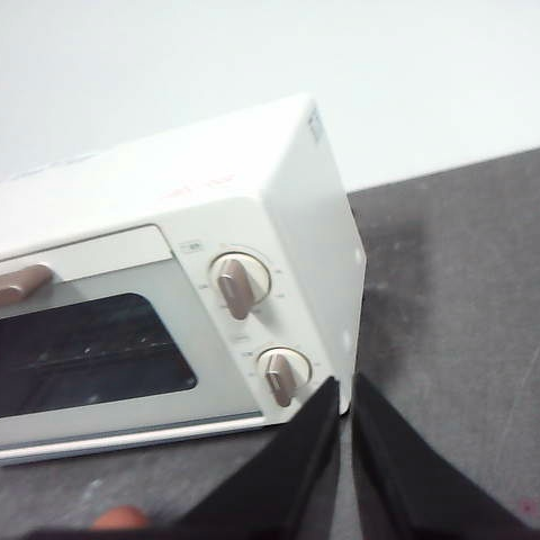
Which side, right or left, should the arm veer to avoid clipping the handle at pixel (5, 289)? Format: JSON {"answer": "right"}
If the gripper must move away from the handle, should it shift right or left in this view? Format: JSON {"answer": "right"}
